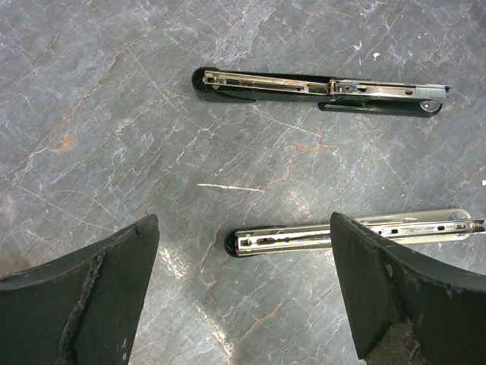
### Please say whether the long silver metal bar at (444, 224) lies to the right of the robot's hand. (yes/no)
Yes.

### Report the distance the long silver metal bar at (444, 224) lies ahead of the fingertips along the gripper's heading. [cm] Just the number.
8.8

